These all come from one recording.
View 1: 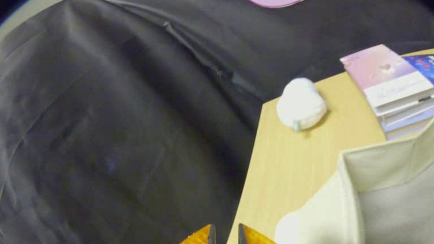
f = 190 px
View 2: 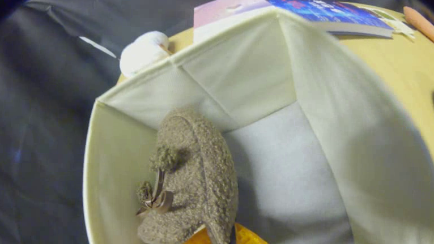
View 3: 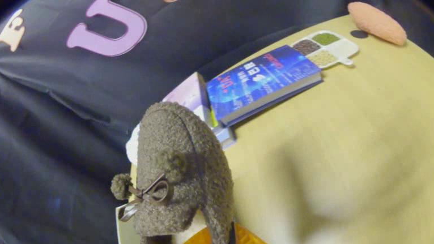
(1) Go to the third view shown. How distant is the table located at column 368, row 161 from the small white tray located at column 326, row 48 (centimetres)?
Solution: 35.4
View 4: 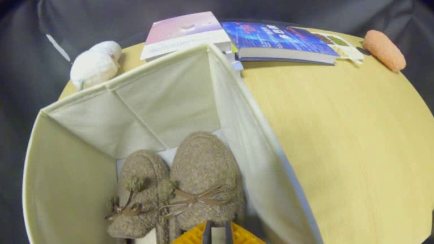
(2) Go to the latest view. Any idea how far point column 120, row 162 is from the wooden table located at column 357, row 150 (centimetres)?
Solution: 38.9
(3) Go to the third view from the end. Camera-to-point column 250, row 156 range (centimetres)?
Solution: 25.7
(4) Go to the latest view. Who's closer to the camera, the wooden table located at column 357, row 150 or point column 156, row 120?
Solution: point column 156, row 120
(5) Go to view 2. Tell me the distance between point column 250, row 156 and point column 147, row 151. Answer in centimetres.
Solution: 14.0
